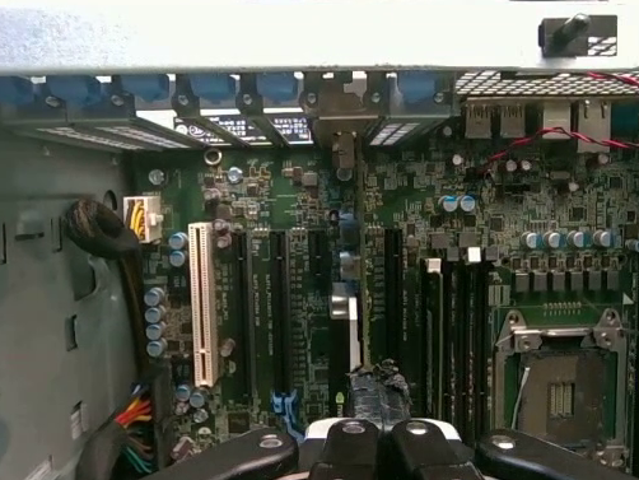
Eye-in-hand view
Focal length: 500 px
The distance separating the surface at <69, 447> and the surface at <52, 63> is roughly 16.9 centimetres.
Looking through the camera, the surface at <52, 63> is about 12.2 centimetres away.
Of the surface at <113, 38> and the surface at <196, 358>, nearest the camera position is the surface at <113, 38>.
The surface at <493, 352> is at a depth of 27.8 centimetres.
